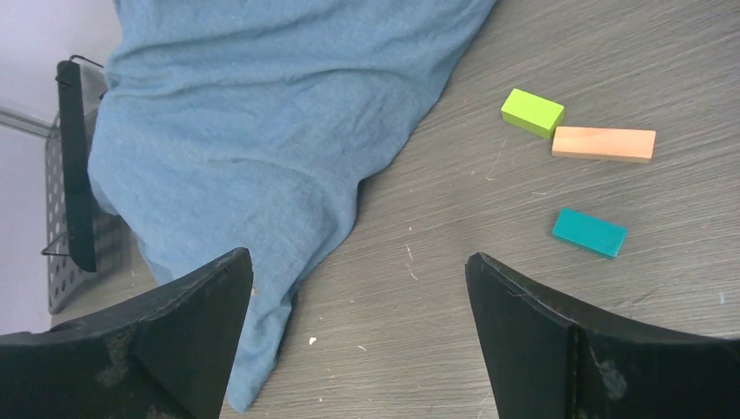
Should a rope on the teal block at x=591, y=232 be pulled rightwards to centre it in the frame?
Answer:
no
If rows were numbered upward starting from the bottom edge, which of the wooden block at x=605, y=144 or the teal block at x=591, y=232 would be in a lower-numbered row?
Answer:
the teal block
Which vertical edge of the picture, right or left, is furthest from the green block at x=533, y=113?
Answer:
left
